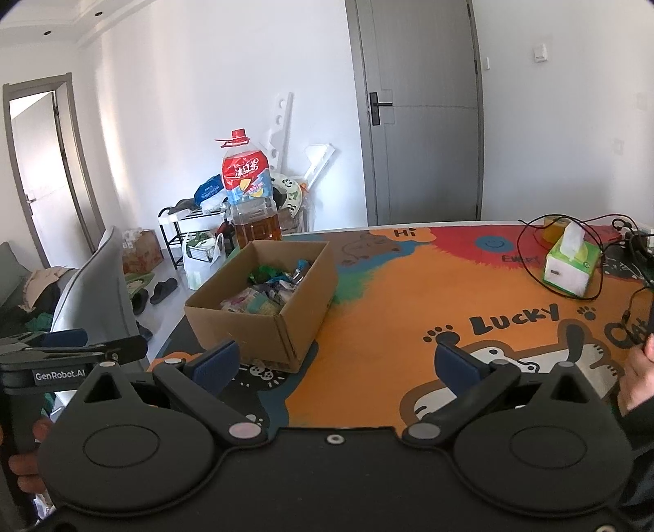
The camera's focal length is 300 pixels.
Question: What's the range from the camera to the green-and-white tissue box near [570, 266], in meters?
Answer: 0.414 m.

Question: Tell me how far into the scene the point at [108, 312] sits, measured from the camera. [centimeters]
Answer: 51.5 cm.

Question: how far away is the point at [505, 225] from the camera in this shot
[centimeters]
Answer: 70.3 cm.

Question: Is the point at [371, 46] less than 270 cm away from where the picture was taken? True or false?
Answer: True.

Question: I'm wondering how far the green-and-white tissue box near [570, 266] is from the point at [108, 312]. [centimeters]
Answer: 90.4 cm.

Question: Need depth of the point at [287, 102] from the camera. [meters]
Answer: 1.790 m.

